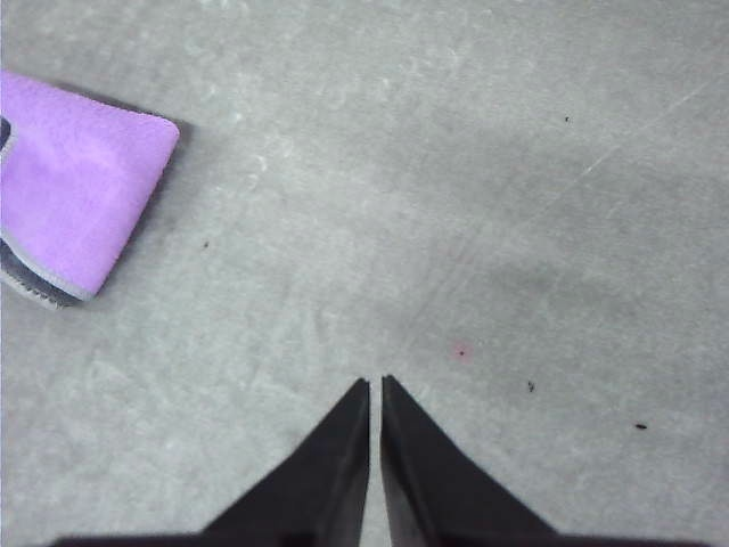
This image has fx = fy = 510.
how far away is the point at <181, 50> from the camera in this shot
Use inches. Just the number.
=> 13.1
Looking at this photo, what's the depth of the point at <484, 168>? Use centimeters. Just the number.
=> 28.9
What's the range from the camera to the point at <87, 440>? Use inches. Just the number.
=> 10.9
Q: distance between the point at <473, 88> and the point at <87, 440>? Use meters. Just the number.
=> 0.290
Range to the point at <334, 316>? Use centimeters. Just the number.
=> 27.7
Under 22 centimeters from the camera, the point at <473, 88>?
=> No
